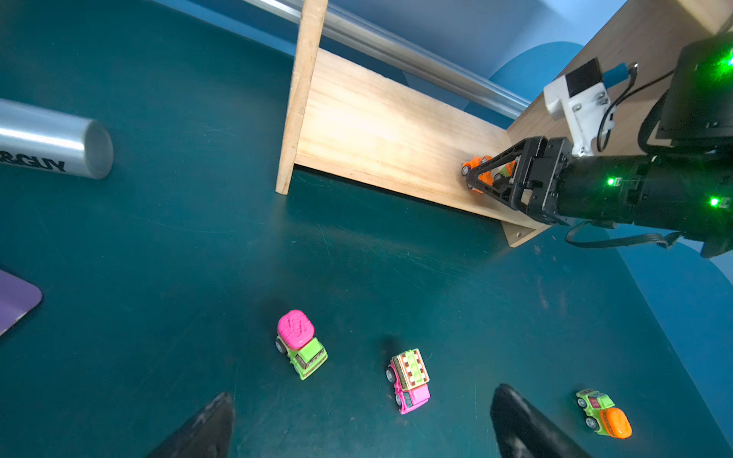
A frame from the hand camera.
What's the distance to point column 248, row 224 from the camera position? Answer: 27.1 centimetres.
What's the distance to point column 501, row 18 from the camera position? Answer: 42.8 centimetres.
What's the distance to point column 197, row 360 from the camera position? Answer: 20.5 centimetres.
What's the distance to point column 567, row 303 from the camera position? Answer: 43.2 centimetres.
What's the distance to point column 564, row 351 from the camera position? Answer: 37.9 centimetres.
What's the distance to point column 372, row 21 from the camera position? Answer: 41.0 centimetres.
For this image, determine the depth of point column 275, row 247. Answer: 27.2 centimetres.
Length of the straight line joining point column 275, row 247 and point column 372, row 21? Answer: 38.2 centimetres.
